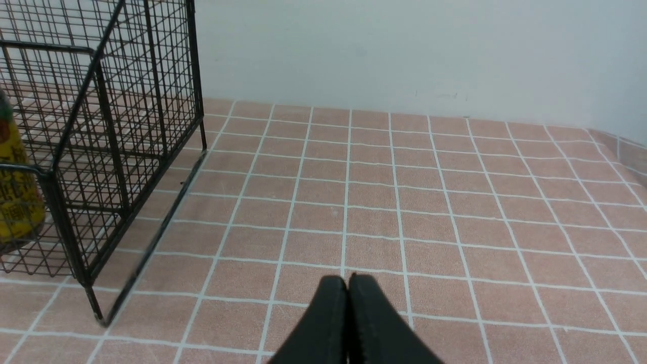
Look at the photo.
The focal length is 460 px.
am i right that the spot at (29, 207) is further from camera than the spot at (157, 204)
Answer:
no
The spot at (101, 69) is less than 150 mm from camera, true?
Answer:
no
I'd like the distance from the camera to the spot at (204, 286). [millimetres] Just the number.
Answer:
330
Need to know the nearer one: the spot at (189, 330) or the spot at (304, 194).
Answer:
spot at (189, 330)
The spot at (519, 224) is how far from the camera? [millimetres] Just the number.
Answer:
412
